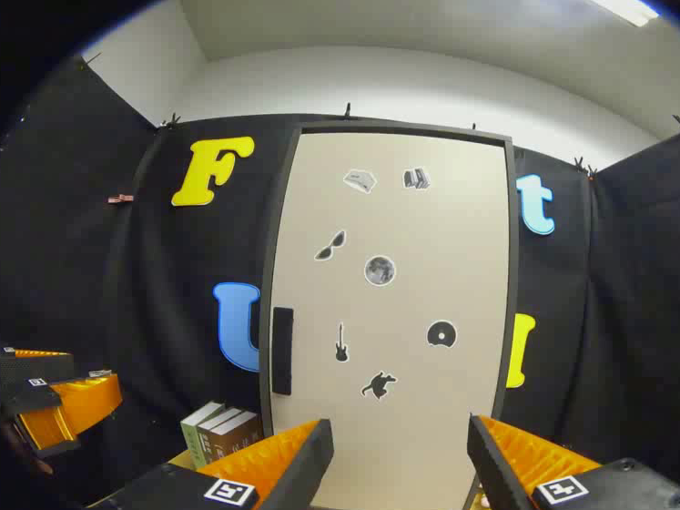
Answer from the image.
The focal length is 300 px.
is the shut cabinet door @ (x=389, y=319) closer than 30 cm to the camera
Reply YES or NO. NO
Is pixel (x=530, y=420) more distant from the camera than 200 cm? Reply YES or NO. NO
How far do you reckon pixel (x=373, y=275) is from the shut cabinet door @ (x=389, y=319)? Measure in cm. Roughly is fine. 7
Distance of pixel (x=380, y=392) from the lens? Measure in cm. Roughly is fine. 36
Pixel (x=460, y=323): more than 20 cm from the lens or not? Reply YES or NO. YES
